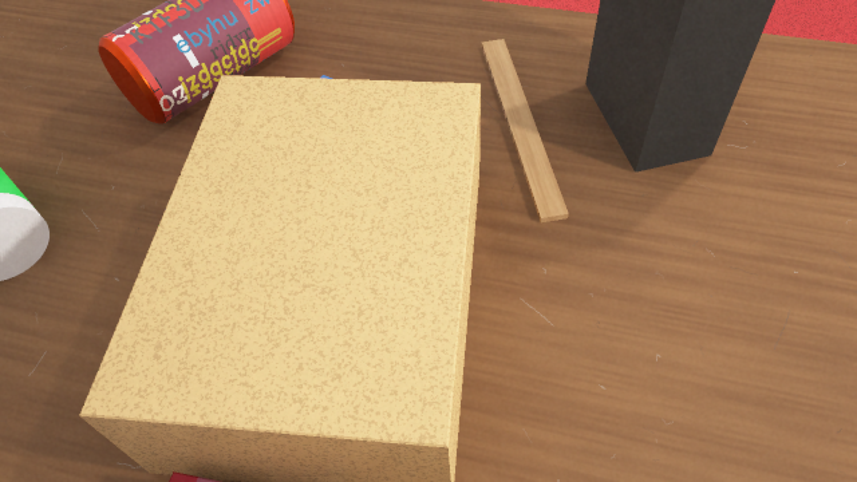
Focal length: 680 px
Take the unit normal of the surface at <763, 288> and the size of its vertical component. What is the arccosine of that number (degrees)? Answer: 0
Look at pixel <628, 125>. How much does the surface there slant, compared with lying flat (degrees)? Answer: 90
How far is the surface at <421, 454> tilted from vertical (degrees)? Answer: 0
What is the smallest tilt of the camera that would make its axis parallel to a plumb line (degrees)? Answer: 36
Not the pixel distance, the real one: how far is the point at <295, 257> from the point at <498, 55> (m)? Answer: 0.262
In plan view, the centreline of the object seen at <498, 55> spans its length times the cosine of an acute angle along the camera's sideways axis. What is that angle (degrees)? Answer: 80
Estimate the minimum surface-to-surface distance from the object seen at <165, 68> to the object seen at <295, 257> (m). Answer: 0.060
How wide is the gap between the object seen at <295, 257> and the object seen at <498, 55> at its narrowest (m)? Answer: 0.028
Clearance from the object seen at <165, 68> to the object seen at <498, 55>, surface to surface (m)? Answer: 0.139
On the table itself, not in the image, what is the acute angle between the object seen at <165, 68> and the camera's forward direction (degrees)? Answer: 48
